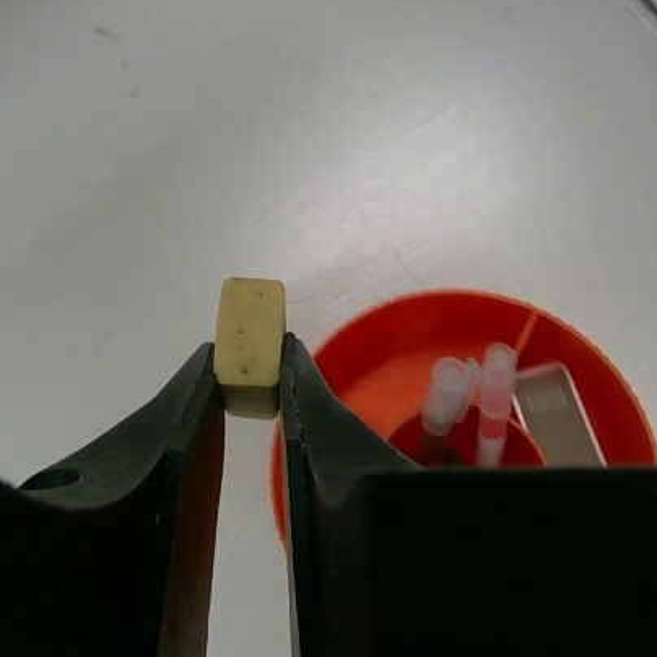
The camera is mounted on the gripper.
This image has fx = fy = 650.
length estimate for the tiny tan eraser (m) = 0.03
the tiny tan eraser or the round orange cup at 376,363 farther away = round orange cup
